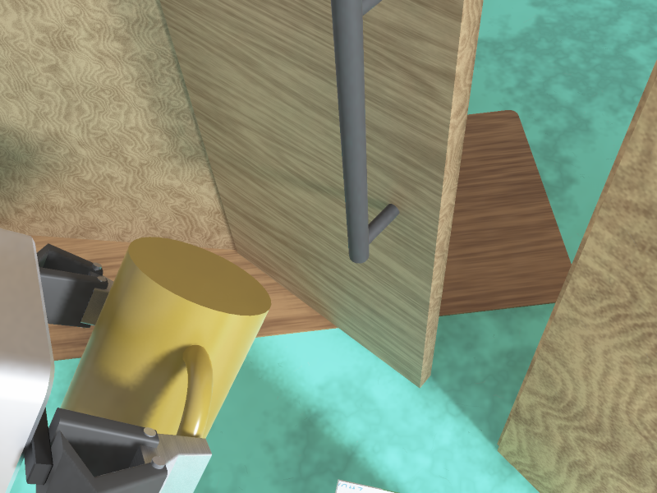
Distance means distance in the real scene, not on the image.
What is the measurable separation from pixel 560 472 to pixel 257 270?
29.4 cm

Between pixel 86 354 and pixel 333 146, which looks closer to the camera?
pixel 86 354

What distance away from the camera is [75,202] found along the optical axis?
0.588m

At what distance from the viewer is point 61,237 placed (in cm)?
63.8

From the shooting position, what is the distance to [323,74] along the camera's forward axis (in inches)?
13.23

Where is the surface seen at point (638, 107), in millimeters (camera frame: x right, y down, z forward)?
(102, -46, 228)

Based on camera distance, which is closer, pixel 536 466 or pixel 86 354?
pixel 86 354

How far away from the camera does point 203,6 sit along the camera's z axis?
14.59 inches

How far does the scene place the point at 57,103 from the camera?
1.601ft

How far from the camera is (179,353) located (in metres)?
0.283

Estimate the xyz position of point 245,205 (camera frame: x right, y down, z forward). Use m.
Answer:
(-0.063, -0.031, 0.525)

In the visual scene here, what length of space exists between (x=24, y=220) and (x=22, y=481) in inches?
9.11

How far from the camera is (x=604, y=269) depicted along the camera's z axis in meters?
0.285

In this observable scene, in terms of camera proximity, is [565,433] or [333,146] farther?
[565,433]

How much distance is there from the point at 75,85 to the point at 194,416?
29.9 centimetres

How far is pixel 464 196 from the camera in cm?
63.5

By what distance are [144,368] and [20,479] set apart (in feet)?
0.994
